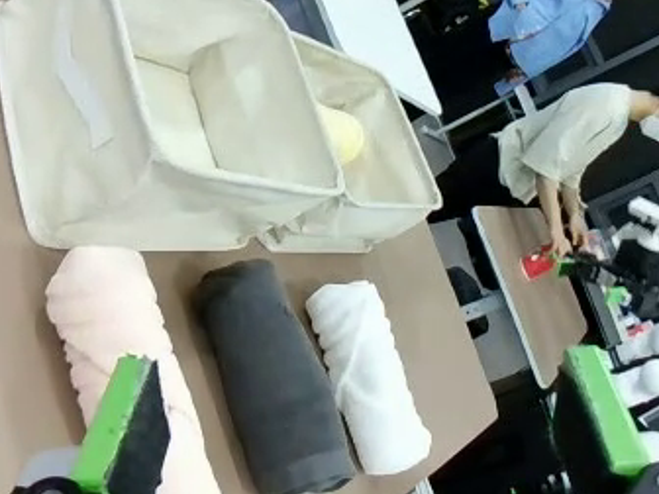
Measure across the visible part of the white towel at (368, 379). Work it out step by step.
Real size ~ 21.0 cm
Endpoints: (335, 285), (402, 471)
Apparent size = sqrt((402 - 335)**2 + (471 - 285)**2) = 198 px
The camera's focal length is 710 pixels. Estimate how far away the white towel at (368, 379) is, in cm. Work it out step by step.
Depth = focal length * real size / apparent size = 710 * 21.0 / 198 = 75.3 cm
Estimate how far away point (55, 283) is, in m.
0.443
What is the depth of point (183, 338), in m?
0.583
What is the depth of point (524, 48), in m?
2.830
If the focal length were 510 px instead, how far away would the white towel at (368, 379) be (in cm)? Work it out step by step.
Depth = focal length * real size / apparent size = 510 * 21.0 / 198 = 54.1 cm
